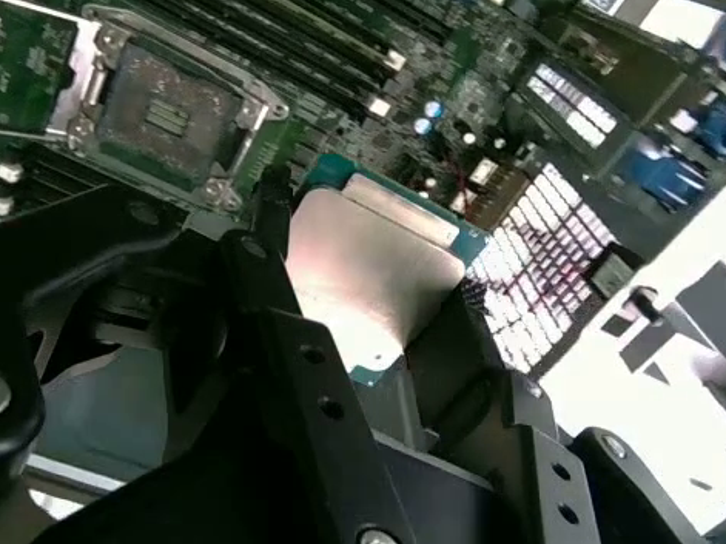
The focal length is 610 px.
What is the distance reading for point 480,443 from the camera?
0.11 m

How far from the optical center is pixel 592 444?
111 mm

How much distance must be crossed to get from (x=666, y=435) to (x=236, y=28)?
0.42m

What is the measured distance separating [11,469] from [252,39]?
0.26 m

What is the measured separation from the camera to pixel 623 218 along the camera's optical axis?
0.23 metres

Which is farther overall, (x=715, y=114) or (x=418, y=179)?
(x=418, y=179)

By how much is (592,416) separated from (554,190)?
249mm

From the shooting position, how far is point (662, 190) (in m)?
0.21

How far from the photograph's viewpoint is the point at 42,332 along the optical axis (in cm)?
8.3

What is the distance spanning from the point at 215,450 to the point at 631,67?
21.2 cm

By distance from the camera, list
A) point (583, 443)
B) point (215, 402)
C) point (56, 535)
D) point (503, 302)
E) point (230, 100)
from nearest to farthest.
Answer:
point (56, 535), point (215, 402), point (583, 443), point (503, 302), point (230, 100)

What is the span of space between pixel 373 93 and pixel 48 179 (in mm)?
174

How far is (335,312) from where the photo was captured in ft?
0.48

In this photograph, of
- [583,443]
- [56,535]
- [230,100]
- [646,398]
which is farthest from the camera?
[646,398]

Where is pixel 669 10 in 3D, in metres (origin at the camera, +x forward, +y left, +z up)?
(0.301, -0.143, 0.122)

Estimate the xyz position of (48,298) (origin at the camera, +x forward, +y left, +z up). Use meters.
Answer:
(0.080, 0.043, -0.004)

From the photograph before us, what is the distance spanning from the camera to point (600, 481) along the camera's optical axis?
10.7 cm

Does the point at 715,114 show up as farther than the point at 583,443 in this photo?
Yes

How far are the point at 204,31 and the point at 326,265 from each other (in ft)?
0.62

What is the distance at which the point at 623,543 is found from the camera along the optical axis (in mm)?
100

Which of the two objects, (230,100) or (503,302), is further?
(230,100)

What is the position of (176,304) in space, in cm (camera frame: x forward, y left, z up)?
(10.2, 3.2, -0.6)

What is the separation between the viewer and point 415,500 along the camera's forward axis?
0.08 metres
